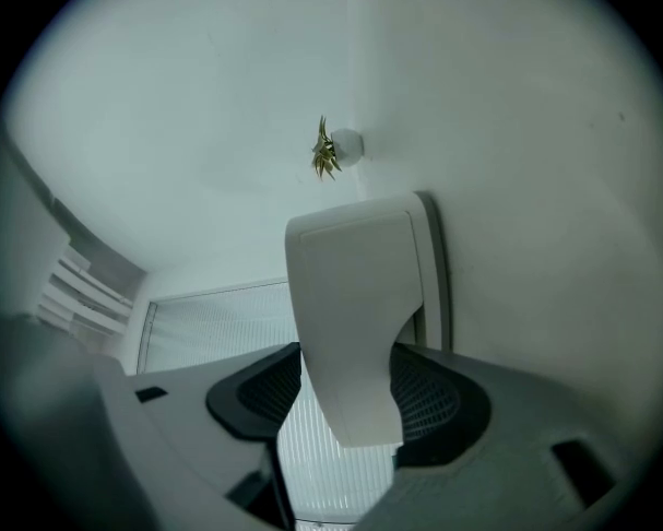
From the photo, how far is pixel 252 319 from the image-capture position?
2.313 ft

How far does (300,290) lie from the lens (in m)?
0.085

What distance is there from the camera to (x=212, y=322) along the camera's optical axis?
28.66 inches

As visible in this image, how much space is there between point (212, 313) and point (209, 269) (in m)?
0.270

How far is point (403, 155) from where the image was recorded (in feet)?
0.362

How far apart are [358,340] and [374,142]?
0.216 m

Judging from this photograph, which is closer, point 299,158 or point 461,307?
point 461,307

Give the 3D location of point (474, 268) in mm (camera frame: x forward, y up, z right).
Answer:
(63, -1, 68)

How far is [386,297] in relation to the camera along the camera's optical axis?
0.086 metres

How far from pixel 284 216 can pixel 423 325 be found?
0.729 metres

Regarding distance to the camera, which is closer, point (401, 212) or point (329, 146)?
point (401, 212)

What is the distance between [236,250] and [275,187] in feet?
1.610

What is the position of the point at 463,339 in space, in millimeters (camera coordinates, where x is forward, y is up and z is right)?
(85, -49, 88)

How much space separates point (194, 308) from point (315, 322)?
1.064 meters

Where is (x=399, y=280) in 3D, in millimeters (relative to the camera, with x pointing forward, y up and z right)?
(86, -8, 37)

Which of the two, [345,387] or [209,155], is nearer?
[345,387]

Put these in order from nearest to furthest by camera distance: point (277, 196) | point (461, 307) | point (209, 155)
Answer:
point (461, 307) → point (209, 155) → point (277, 196)

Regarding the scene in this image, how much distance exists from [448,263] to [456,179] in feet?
0.158

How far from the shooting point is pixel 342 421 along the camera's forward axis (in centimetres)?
9.6

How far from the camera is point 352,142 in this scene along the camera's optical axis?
0.718 feet

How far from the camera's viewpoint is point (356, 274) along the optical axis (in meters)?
0.084

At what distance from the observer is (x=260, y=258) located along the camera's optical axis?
82.2 cm

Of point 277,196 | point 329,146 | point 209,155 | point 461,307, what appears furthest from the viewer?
point 277,196
